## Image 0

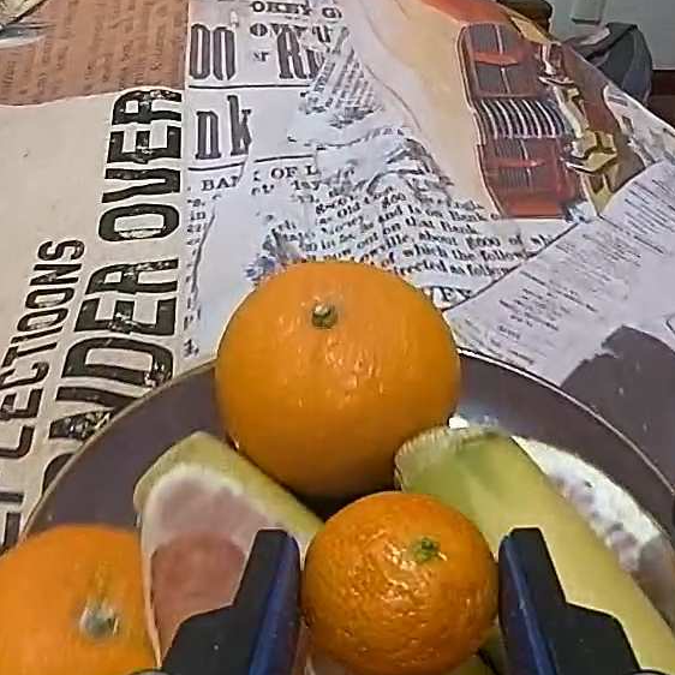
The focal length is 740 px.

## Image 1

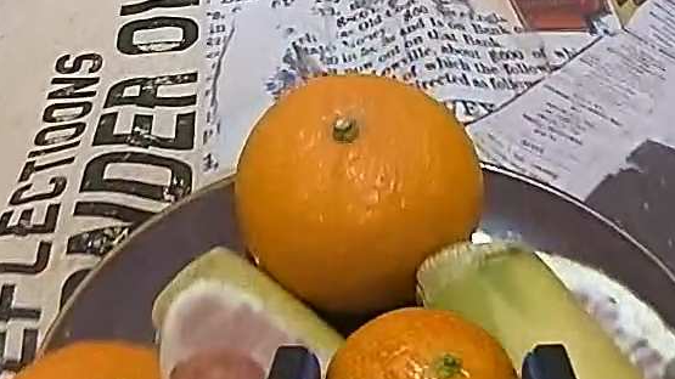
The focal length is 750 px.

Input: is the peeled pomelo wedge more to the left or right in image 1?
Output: Left.
